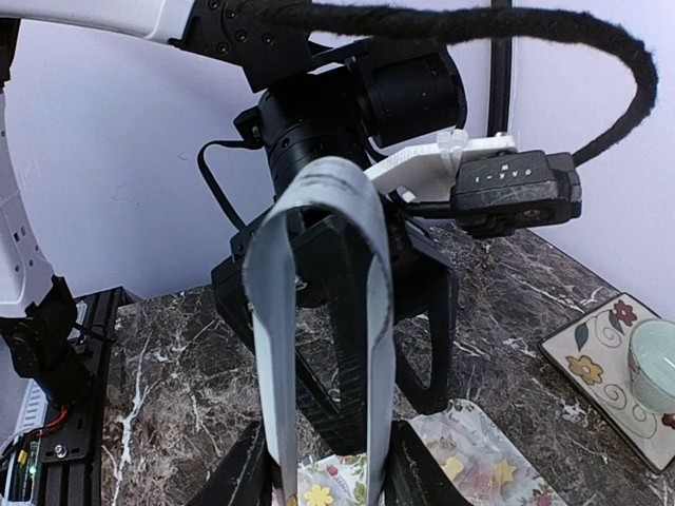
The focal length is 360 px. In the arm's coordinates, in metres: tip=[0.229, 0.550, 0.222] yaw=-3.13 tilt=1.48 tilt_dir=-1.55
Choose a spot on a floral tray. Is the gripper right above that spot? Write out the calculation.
Floral tray: at (589, 350)
Spot straight below the gripper: below the image
Error right in the image ≈ 0.298 m
Error up in the image ≈ 0.181 m
Image right, in the arm's axes = (cos(yaw), sin(yaw)) = (cos(-3.13), sin(-3.13)) = (-1.000, -0.012)
Image up, in the arm's axes = (-sin(yaw), cos(yaw)) = (0.012, -1.000)
Move = error right × image right + error up × image up = 0.298 × (-1.000, -0.012) + 0.181 × (0.012, -1.000) = (-0.296, -0.185) m
New position = tip + move = (0.229, 0.550) + (-0.296, -0.185) = (-0.067, 0.365) m
Distance to move = √((-0.296)² + (-0.185)²) = 0.349 m
Lined up (within 0.02 m)? 0.349 ≥ 0.02, so no
